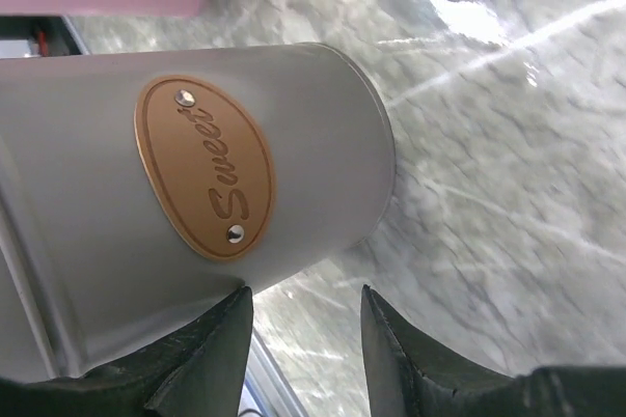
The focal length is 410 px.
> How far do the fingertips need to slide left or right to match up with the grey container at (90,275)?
5.1 cm left.
